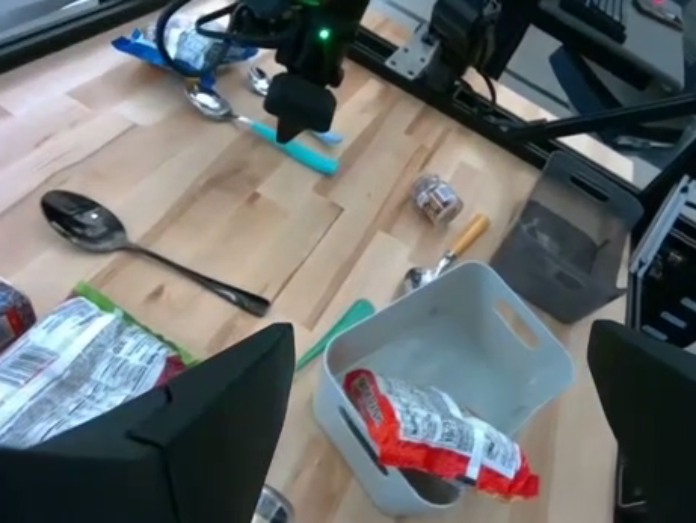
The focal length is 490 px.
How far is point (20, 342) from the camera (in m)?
0.32
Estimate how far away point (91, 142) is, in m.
0.47
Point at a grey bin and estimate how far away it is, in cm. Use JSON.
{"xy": [556, 260], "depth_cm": 51.3}
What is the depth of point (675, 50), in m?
1.13
